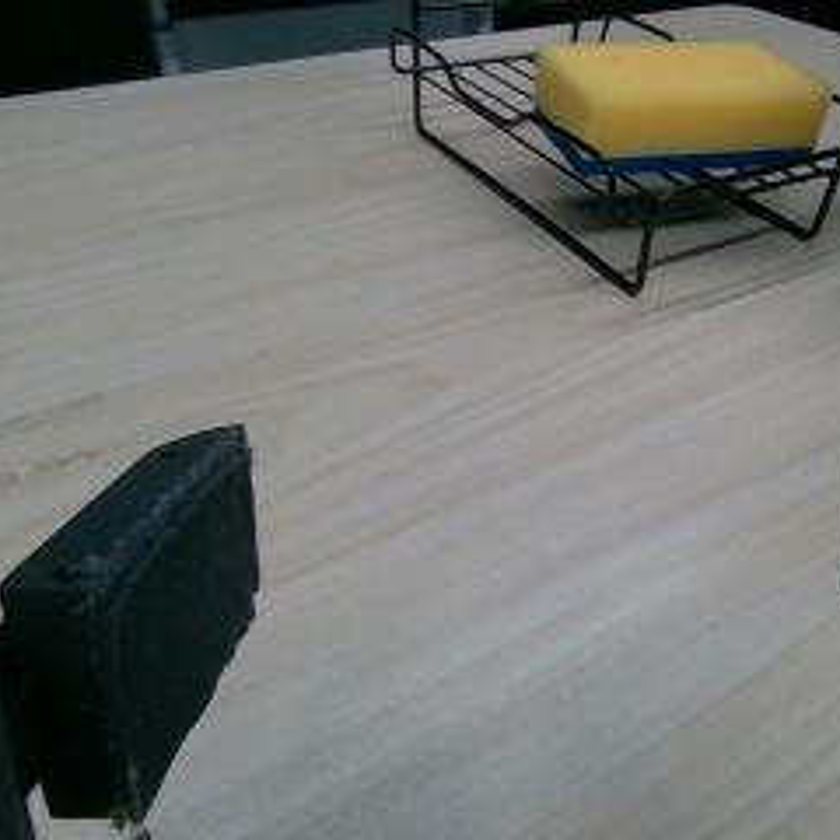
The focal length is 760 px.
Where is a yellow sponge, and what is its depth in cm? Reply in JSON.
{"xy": [670, 96], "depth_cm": 30.3}
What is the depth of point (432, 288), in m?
0.31
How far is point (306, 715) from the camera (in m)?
0.17
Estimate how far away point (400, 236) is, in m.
0.34
